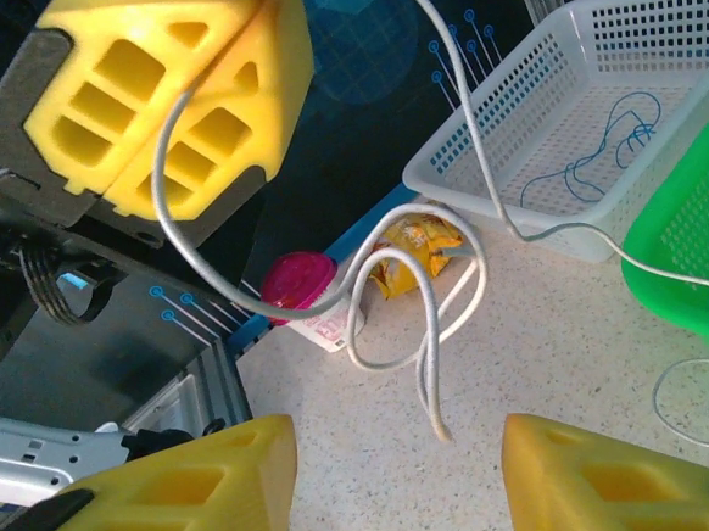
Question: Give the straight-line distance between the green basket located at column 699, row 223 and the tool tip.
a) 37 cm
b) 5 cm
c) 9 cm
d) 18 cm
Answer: a

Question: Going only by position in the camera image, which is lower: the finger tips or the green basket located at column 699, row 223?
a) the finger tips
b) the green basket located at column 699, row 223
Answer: a

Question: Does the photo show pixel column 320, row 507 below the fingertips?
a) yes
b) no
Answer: a

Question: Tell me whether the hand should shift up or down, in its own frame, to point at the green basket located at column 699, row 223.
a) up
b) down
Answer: b

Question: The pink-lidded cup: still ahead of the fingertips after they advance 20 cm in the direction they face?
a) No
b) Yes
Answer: b

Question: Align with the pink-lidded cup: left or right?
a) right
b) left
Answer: b

